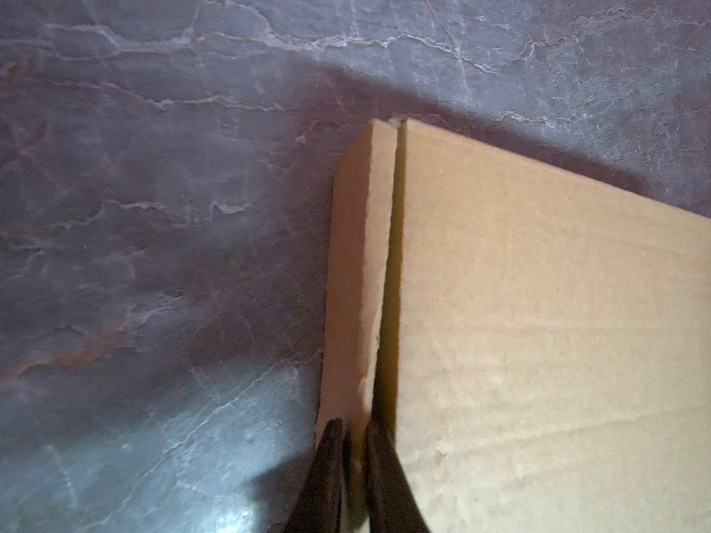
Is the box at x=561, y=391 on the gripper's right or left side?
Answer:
Right.
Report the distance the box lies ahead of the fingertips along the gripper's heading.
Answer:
0.029 meters.
